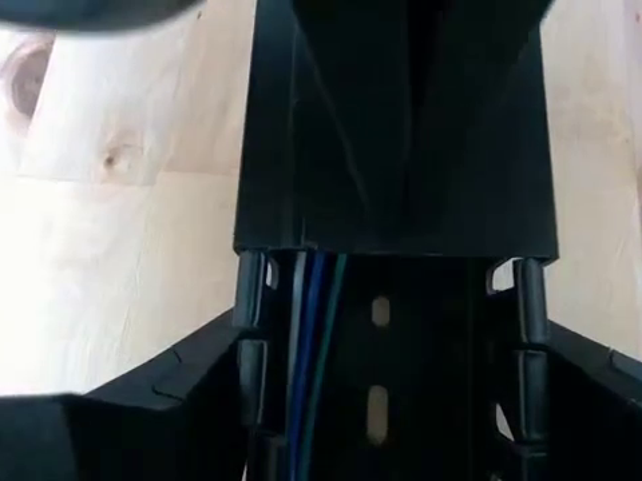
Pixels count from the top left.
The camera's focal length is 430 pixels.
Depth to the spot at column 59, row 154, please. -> That's 12.1 centimetres.
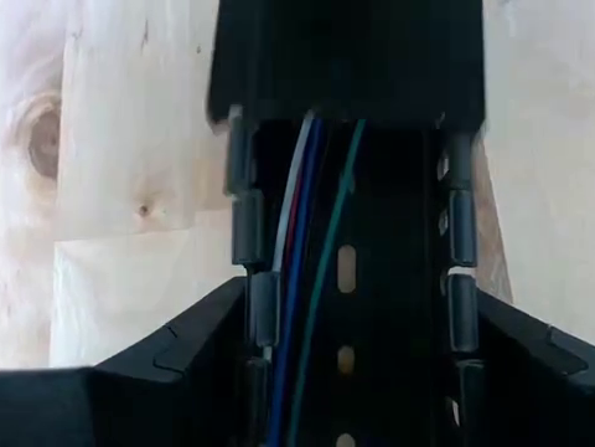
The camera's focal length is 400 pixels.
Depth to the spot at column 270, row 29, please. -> That's 8.5 centimetres.
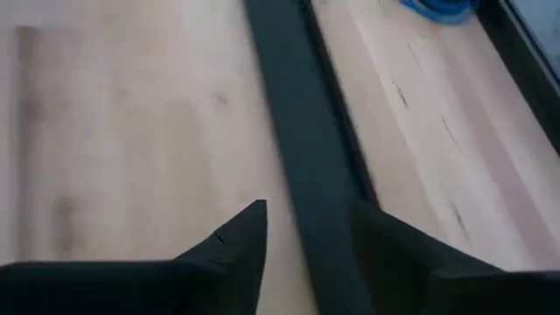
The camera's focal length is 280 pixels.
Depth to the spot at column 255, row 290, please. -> That's 8.5 centimetres.
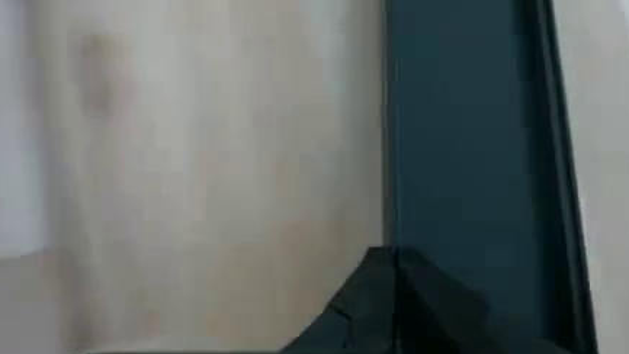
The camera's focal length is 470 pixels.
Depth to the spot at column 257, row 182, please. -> That's 14.5 centimetres.
